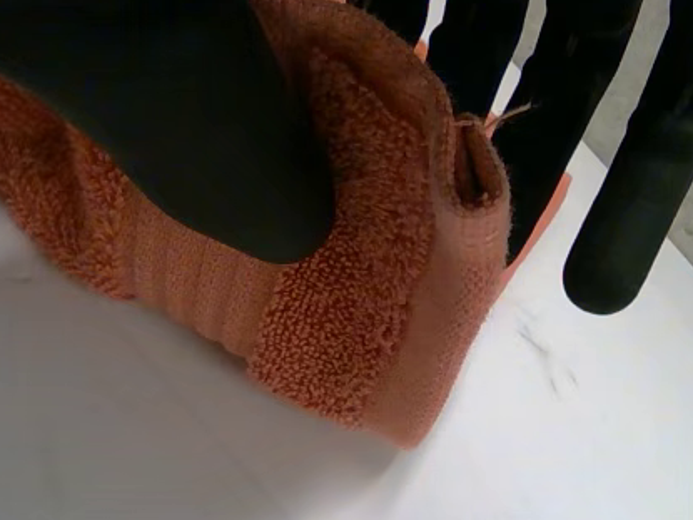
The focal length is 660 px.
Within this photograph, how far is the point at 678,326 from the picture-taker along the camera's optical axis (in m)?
0.43

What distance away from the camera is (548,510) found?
209 millimetres

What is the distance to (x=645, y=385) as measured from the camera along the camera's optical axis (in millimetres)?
326

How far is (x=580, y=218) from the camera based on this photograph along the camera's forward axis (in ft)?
1.42

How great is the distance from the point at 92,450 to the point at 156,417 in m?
0.02

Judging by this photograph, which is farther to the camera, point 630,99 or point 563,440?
point 630,99

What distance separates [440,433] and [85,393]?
0.347 feet

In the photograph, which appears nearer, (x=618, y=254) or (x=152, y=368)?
(x=618, y=254)

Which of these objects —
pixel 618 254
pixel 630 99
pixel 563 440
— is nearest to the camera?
pixel 618 254

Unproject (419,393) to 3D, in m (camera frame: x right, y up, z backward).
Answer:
(0.016, -0.028, -0.138)

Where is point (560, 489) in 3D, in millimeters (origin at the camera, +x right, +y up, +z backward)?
(75, -80, -221)

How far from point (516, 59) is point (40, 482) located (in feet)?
1.92

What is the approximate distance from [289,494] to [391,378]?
4.1 cm

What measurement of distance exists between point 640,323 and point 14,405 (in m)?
0.35

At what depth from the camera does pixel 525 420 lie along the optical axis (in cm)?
23.4

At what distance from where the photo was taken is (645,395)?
0.32m

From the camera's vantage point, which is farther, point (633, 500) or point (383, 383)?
point (633, 500)

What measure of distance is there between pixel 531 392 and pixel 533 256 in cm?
10.4

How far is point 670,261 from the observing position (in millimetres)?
544

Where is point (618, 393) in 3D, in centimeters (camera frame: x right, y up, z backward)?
(12.8, -6.3, -29.7)

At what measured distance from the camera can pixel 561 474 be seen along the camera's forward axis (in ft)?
0.74

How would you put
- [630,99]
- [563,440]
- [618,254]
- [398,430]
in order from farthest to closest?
[630,99], [563,440], [398,430], [618,254]

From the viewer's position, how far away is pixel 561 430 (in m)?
0.24
